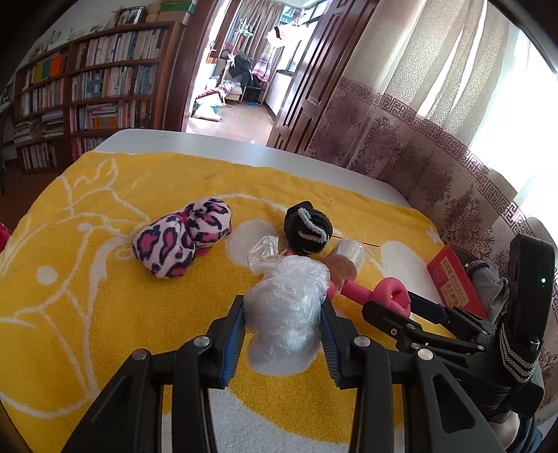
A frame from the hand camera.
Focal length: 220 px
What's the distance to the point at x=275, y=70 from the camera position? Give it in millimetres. I'd say 3127 millimetres.
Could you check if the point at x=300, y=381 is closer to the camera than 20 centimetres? Yes.
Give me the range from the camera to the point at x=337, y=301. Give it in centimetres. 20.2 centimetres from the camera.
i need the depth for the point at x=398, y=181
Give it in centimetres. Maybe 57.4 centimetres.
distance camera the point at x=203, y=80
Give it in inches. Approximately 93.8 inches.
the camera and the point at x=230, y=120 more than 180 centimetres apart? Yes.
